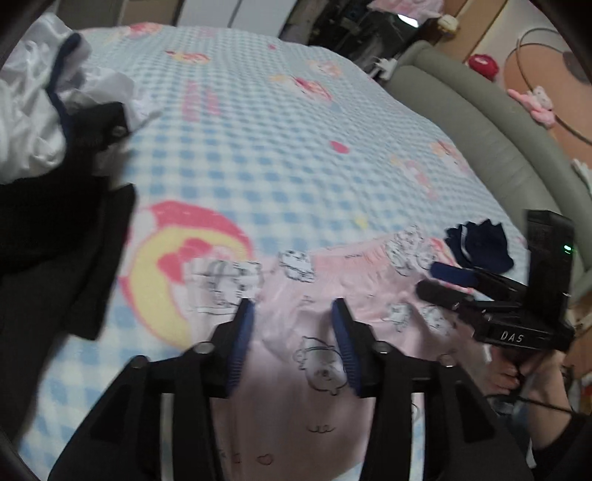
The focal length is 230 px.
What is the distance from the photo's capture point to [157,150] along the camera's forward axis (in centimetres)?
20.2

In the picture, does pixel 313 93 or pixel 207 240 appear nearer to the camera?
pixel 207 240

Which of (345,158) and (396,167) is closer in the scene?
(345,158)

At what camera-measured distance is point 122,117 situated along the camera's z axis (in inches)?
5.23

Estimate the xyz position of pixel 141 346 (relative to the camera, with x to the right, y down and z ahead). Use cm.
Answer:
(-9.0, 6.1, 10.7)

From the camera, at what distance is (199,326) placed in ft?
0.42

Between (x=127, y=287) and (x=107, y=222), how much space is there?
0.06 meters

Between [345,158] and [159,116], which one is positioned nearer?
[159,116]

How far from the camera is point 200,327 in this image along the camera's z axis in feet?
0.42

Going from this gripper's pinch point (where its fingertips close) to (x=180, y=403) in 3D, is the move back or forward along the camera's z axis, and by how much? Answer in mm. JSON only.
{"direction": "back", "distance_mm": 83}

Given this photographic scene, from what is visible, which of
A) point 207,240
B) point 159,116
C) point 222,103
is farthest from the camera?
point 222,103

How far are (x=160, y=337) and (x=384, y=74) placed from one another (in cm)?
150.2

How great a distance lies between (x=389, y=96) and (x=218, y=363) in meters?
1.06

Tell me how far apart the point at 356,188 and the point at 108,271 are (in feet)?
1.00

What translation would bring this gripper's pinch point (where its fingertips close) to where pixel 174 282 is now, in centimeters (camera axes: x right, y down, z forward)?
(-7.8, -1.0, 0.9)

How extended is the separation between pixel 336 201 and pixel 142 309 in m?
0.23

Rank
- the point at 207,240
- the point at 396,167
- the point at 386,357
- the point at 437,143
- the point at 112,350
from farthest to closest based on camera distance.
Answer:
the point at 437,143 > the point at 396,167 > the point at 207,240 > the point at 112,350 > the point at 386,357

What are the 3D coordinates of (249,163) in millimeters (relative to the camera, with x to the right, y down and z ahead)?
(-47, -94, 245)

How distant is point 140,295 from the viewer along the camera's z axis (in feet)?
0.41

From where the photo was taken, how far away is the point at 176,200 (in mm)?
178

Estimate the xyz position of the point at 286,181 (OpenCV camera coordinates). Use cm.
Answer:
(-0.5, -7.4, 25.2)

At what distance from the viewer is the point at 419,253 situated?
227mm

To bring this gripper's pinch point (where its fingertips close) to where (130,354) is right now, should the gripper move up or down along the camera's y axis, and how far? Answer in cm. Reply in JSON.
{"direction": "down", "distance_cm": 3.0}

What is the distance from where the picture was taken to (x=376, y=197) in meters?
0.32

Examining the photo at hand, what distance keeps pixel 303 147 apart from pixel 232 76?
0.29 m

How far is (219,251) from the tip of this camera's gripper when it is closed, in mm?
71

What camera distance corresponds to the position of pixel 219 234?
0.577 ft
